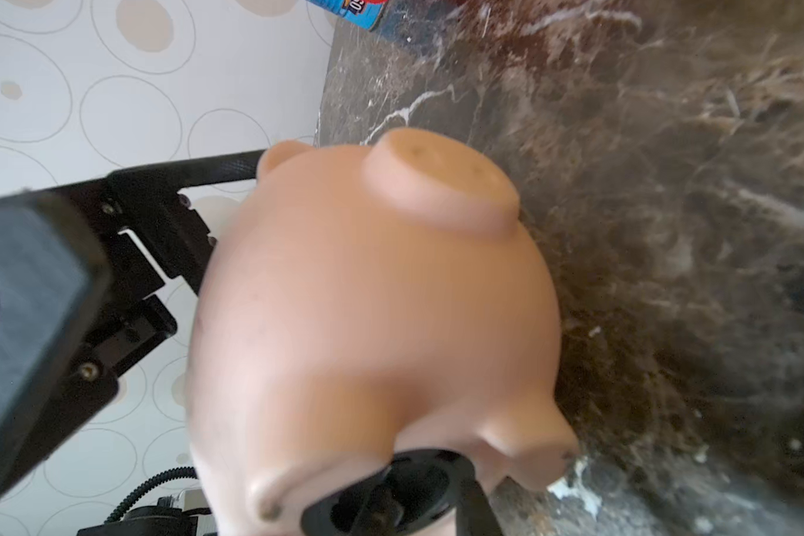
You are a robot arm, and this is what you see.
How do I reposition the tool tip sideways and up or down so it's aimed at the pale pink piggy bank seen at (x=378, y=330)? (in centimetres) left: 1.0, up: 4.5
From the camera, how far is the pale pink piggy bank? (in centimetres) 7.6
